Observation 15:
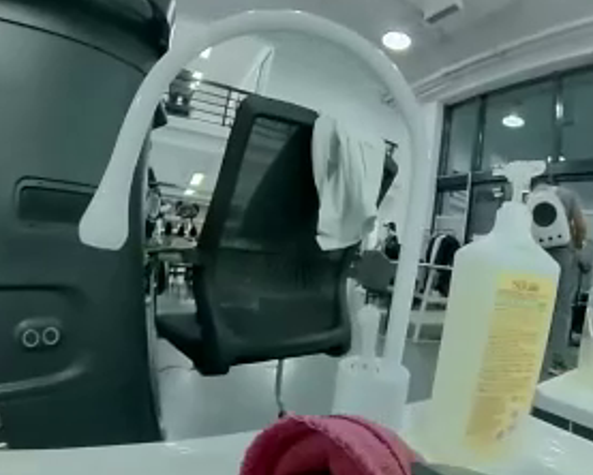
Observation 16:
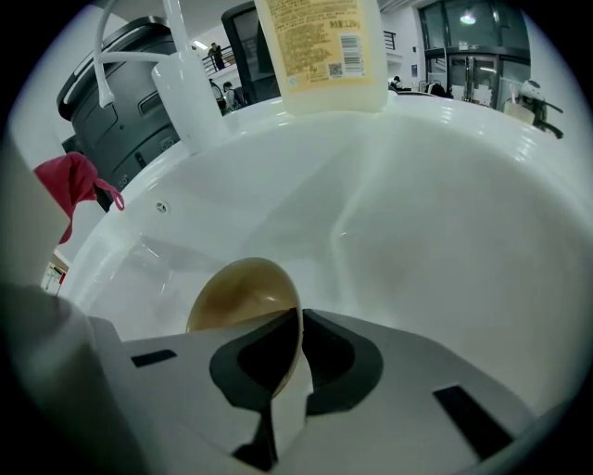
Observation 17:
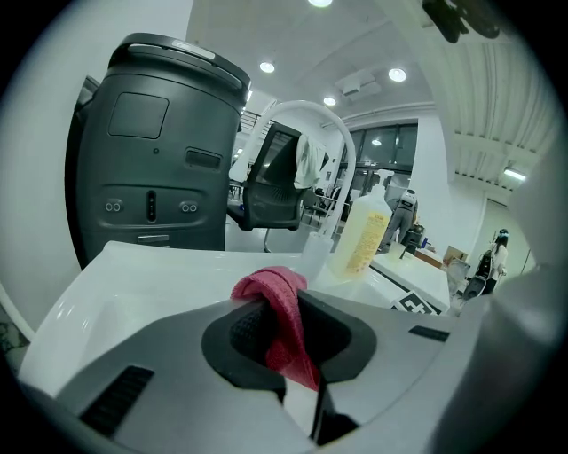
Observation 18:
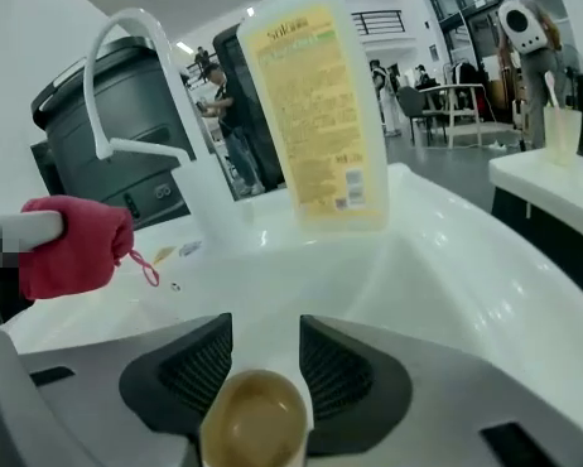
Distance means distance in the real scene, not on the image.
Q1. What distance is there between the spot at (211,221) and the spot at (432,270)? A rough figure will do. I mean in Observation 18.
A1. About 22 centimetres.

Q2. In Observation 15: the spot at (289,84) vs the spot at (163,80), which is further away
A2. The spot at (289,84) lies farther out.

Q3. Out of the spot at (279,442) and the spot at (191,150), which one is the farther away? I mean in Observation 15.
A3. The more distant is the spot at (191,150).

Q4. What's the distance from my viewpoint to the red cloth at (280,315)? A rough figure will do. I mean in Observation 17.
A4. 9 centimetres.

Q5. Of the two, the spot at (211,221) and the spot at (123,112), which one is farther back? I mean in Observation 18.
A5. It would be the spot at (123,112).

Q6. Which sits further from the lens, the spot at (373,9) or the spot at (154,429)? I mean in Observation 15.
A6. The spot at (373,9), it's more distant.

